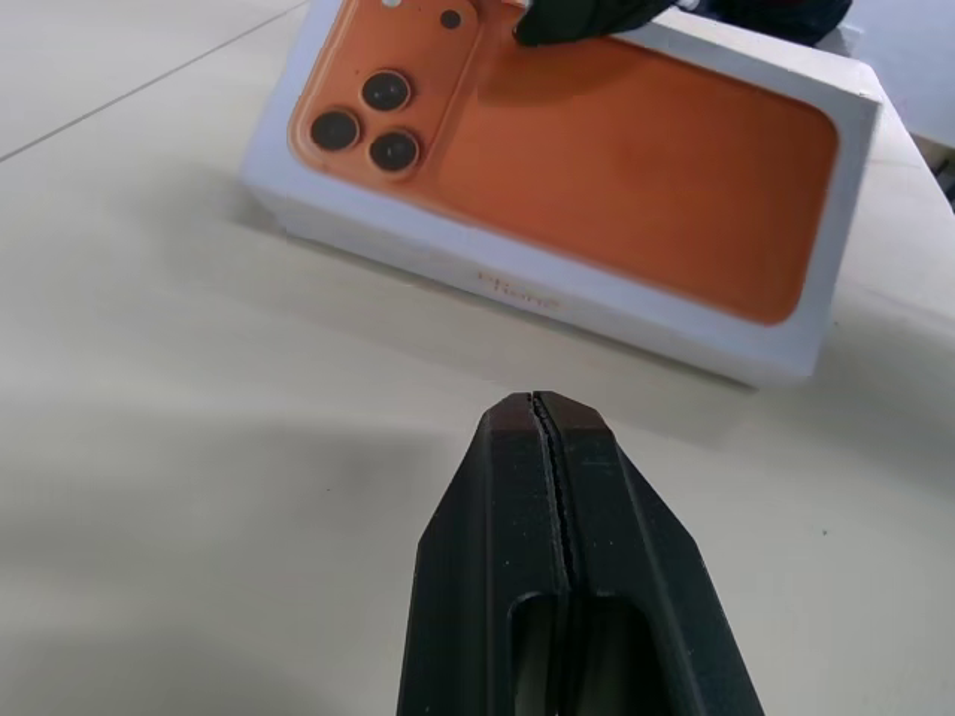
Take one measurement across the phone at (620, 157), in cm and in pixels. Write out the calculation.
True span ≈ 16.0 cm
Edge pixels: (321, 54), (818, 225)
Apparent span = √((818 − 321)² + (225 − 54)²) = 526 px
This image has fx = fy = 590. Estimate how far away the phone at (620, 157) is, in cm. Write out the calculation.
Depth = focal length × true span / apparent span = 590 × 16.0 / 526 = 17.9 cm
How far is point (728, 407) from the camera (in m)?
0.198
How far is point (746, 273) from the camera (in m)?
0.174
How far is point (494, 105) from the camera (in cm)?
17.7
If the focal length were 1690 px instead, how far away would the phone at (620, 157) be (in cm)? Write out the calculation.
Depth = focal length × true span / apparent span = 1690 × 16.0 / 526 = 51.4 cm
